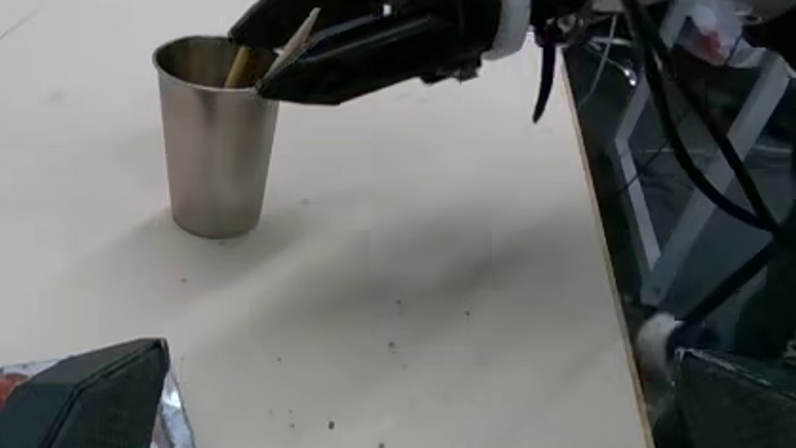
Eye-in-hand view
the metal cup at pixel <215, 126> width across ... 5 cm.
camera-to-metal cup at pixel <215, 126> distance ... 34 cm.
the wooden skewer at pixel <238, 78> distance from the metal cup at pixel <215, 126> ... 3 cm.
